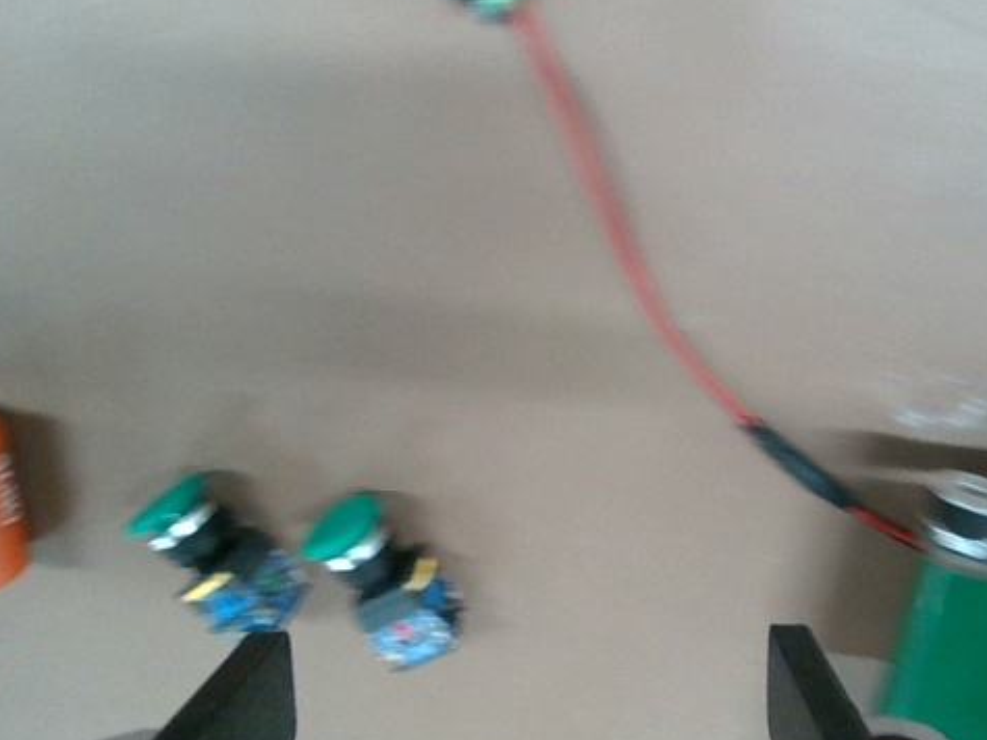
Prompt: What's the forward offset of the green-capped button located at [356, 514] from the fingertips along the tool axis? Tell me briefly.
Response: 19.3 cm more.

